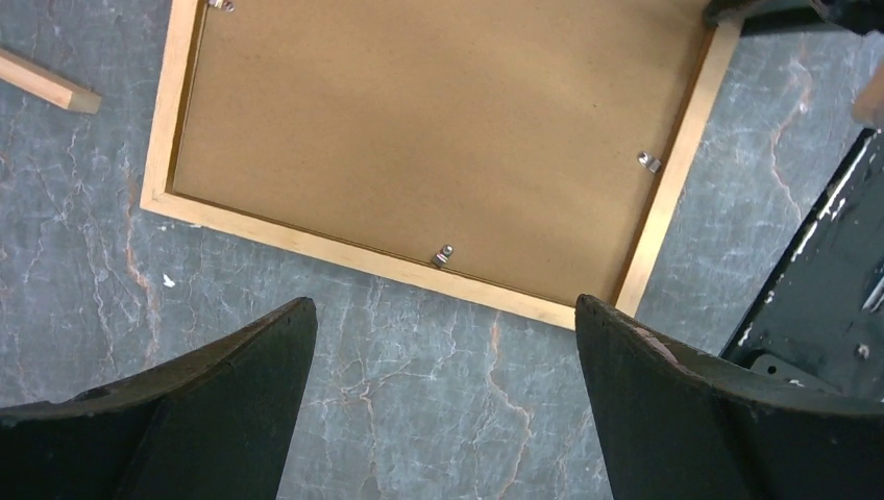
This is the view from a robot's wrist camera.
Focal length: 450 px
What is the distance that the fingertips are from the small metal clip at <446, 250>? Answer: Roughly 15.6 cm.
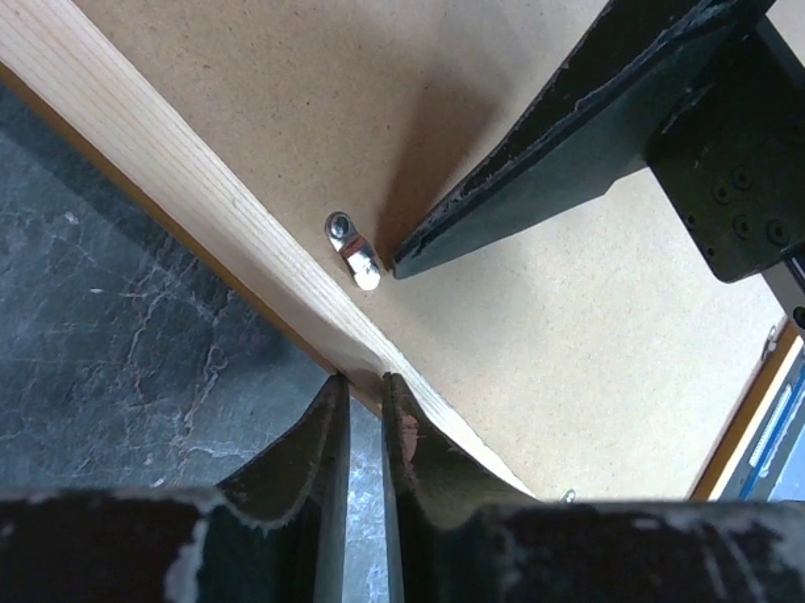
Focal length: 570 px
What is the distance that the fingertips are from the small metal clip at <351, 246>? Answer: Roughly 3.7 cm.
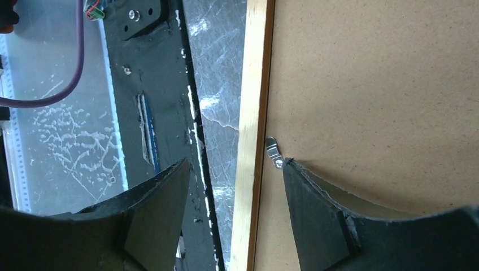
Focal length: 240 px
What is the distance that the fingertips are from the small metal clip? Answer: Roughly 3.1 cm.
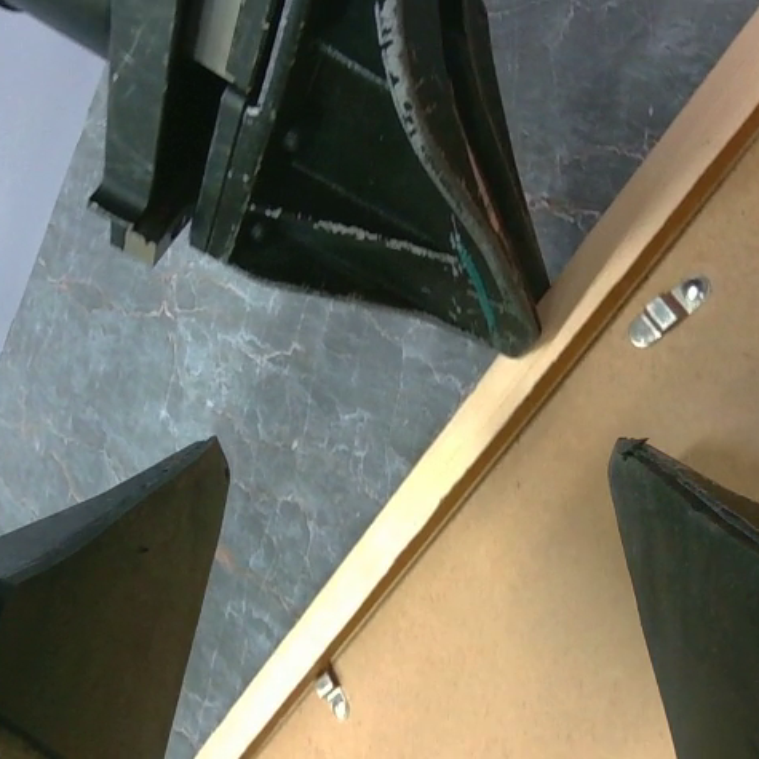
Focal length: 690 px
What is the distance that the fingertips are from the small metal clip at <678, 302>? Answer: Roughly 7.5 cm.
